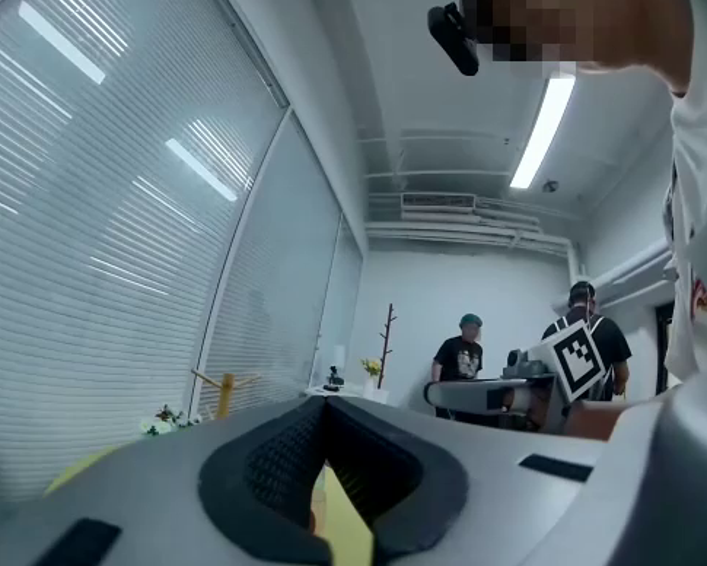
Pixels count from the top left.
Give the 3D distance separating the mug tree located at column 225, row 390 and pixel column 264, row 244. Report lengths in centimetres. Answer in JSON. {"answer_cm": 80.2}
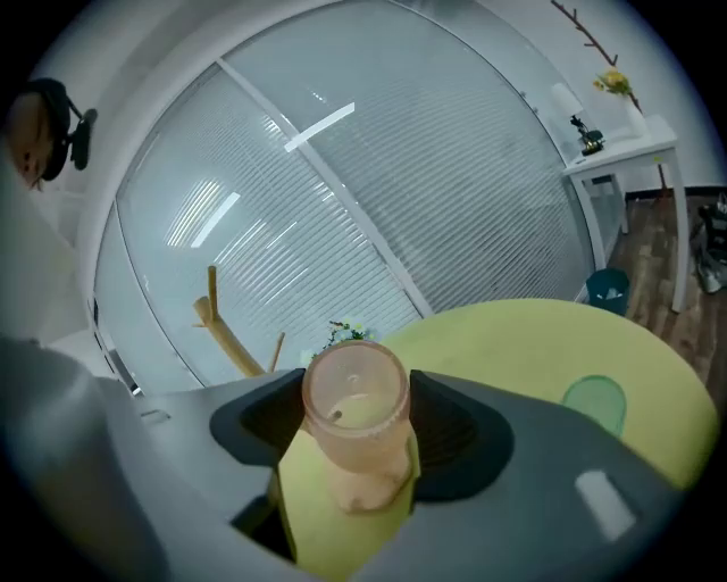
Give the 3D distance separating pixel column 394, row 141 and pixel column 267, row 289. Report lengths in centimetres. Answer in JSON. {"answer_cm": 66.1}
